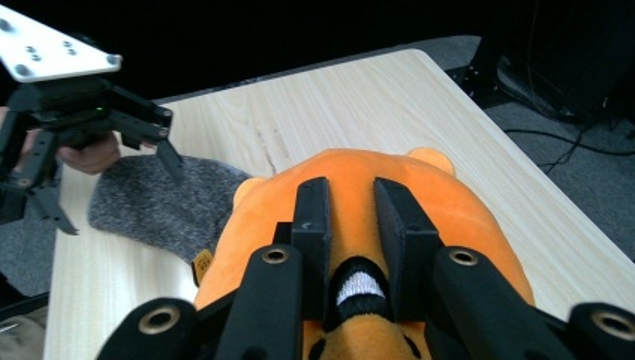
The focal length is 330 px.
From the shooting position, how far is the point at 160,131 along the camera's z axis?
29.5 cm

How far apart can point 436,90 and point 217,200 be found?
39.1cm

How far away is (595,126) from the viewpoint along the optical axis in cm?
149.5

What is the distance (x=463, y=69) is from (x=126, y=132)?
65.35 inches

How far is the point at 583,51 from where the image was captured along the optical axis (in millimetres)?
1331

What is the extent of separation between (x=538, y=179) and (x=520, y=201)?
0.05m

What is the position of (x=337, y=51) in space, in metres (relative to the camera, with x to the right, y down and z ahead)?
(0.064, -0.399, 1.013)

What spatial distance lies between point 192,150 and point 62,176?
168 millimetres

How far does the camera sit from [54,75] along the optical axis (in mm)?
228

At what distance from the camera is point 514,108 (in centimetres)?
155.9

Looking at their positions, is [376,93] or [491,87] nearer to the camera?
[376,93]

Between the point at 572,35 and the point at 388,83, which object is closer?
the point at 388,83

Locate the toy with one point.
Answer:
(465, 218)

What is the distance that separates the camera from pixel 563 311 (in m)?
0.33

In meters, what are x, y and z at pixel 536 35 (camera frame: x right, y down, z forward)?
(0.976, -0.643, 1.436)

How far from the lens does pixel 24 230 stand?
3.660 feet

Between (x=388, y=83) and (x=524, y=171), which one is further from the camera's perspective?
(x=388, y=83)

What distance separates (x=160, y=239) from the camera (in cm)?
35.7
